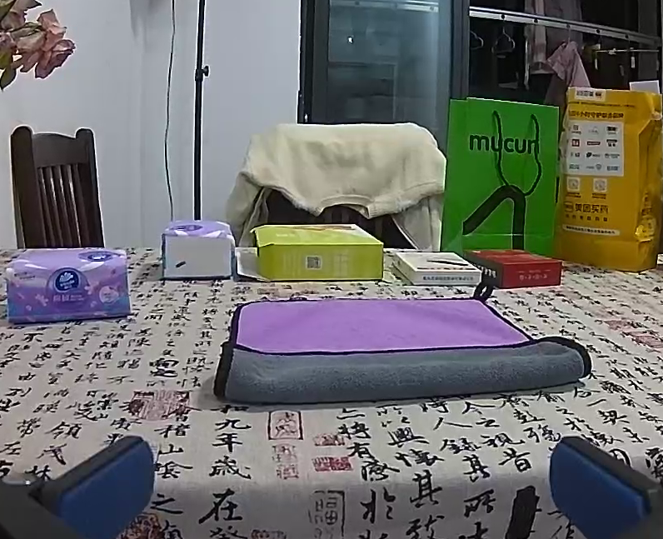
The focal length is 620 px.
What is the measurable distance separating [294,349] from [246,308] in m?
0.16

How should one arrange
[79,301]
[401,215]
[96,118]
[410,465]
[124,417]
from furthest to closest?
1. [401,215]
2. [96,118]
3. [79,301]
4. [124,417]
5. [410,465]

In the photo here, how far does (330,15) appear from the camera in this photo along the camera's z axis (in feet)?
8.03

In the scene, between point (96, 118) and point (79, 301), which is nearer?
point (79, 301)

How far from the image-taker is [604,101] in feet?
3.16

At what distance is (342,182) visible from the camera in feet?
6.09

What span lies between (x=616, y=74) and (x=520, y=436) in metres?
3.60

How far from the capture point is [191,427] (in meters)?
0.41

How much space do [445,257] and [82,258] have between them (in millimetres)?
537

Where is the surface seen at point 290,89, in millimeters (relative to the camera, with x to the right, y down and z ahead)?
(-162, -697, 2342)

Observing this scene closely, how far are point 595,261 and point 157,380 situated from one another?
81.6 cm

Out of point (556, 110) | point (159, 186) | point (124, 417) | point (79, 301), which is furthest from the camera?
point (159, 186)

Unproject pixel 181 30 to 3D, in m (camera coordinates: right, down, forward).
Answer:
(-0.546, -0.863, 2.087)

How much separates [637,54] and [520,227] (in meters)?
3.04

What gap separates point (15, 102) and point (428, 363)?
107.4 cm

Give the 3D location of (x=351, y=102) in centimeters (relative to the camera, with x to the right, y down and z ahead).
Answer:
(7.9, -69.9, 254.8)

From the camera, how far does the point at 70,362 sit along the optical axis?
51.6cm

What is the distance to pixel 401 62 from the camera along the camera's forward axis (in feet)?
8.30

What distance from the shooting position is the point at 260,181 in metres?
1.75

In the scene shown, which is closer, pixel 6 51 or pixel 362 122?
pixel 6 51

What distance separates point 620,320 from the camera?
2.238 ft

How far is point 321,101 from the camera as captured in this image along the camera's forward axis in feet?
8.11

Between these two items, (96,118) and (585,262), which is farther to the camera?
(96,118)
